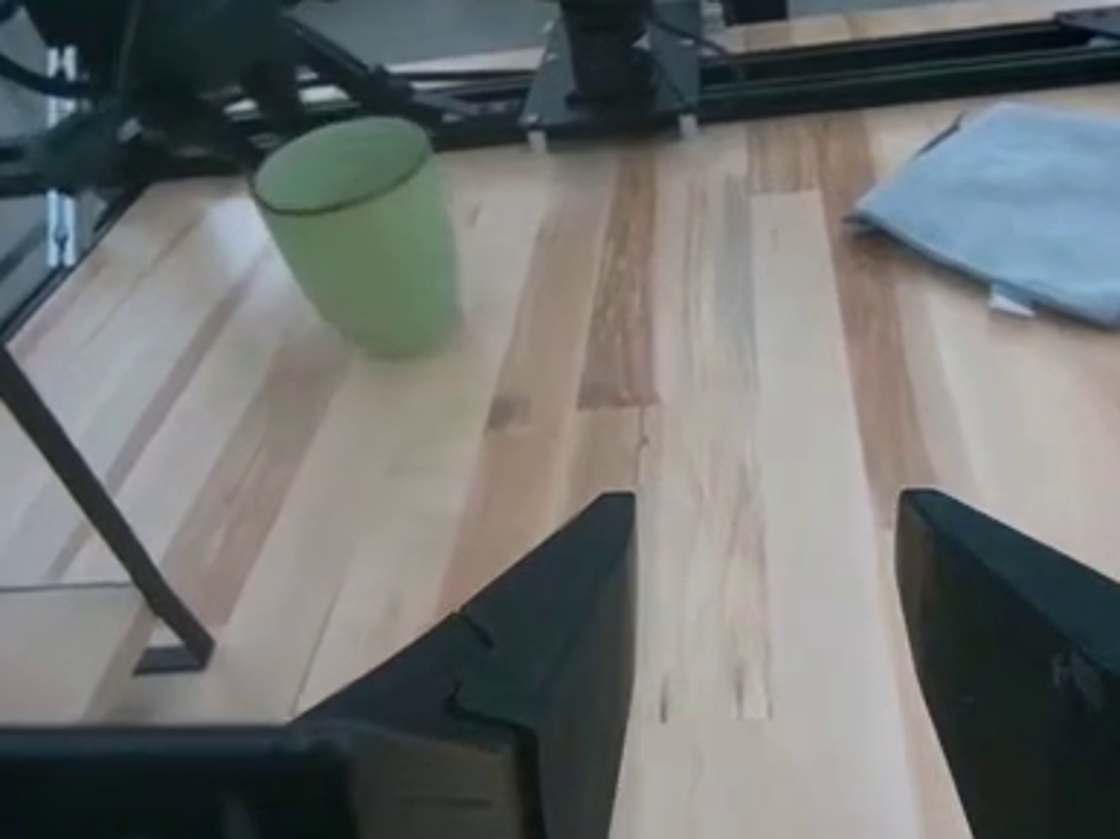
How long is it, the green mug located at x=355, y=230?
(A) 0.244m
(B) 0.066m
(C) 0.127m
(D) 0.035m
(C)
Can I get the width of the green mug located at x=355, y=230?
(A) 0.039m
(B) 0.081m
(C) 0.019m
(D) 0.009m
(B)
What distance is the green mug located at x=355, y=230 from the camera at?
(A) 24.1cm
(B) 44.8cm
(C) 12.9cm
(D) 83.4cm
(B)
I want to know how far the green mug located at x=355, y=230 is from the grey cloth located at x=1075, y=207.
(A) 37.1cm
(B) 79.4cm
(A)
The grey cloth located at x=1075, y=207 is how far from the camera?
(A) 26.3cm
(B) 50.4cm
(B)
